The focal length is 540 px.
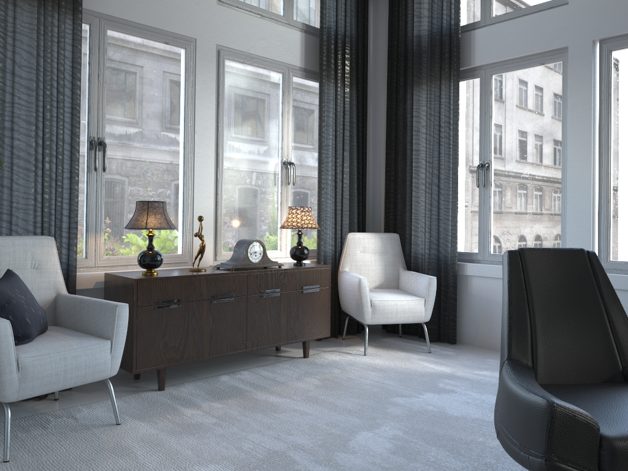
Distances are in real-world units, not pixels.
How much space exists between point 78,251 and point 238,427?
140cm

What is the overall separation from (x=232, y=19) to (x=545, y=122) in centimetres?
226

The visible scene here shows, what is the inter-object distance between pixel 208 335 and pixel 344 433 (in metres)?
1.05

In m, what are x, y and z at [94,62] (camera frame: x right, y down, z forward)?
(-1.24, -0.86, 3.08)

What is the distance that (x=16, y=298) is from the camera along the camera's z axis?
2.25m

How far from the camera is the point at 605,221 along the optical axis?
342cm

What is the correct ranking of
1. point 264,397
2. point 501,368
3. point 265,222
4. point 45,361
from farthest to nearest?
1. point 265,222
2. point 264,397
3. point 45,361
4. point 501,368

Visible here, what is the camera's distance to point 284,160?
4.04m

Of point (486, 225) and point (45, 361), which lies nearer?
point (45, 361)

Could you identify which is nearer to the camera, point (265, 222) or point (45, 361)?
point (45, 361)

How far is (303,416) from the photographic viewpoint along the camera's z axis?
253 centimetres

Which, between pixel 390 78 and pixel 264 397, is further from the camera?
pixel 390 78

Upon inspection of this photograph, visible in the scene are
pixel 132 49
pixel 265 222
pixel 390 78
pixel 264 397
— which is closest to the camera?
pixel 264 397

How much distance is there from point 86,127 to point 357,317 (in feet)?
6.92

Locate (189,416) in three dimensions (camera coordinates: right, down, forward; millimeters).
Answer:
(-573, 934, 2507)

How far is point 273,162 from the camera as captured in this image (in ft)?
13.2

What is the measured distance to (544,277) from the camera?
2.10m

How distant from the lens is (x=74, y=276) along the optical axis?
2.88 meters

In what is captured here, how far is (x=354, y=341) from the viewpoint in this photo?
413 centimetres

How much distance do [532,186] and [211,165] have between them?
2.22 metres

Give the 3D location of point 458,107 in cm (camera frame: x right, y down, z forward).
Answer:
(108, -79, 405)

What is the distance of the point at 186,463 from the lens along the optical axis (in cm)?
202

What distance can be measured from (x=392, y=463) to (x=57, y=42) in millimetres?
2596
